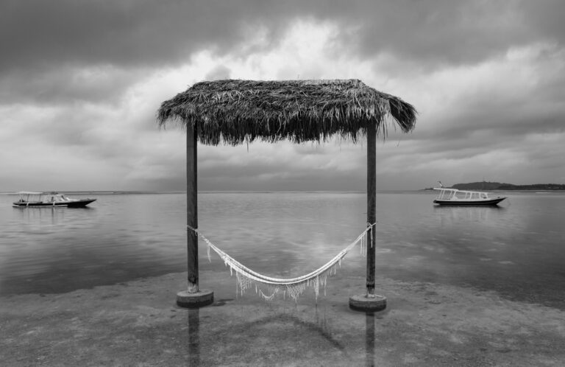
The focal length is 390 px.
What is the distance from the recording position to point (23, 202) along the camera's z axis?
50.4 metres

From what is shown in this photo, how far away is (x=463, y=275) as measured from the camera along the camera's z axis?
30.5 ft

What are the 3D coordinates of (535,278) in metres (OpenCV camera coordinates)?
(5.95, 2.23, 9.12)

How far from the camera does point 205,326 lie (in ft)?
17.6

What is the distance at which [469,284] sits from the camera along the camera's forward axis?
8.19 meters

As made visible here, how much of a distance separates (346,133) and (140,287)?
206 inches

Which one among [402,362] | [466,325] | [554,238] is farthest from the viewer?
[554,238]

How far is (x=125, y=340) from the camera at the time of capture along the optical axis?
487 centimetres

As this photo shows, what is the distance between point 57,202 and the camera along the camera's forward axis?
152 feet

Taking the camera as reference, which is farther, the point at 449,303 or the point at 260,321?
the point at 449,303

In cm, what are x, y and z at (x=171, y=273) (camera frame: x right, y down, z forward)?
(-271, 221, 949)

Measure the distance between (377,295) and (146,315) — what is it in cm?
365

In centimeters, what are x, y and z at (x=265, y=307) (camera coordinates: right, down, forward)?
(-28, 201, 629)

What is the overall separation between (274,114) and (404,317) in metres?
3.63

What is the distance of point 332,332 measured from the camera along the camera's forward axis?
511 centimetres

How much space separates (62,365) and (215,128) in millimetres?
3912

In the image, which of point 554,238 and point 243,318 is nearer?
point 243,318

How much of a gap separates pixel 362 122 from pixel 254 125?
176 centimetres

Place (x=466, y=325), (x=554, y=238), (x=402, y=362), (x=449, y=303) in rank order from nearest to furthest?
(x=402, y=362), (x=466, y=325), (x=449, y=303), (x=554, y=238)

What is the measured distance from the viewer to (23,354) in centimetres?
446

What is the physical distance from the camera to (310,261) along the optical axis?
11500 millimetres

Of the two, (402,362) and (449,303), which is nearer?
(402,362)

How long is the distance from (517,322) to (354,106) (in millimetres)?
3912
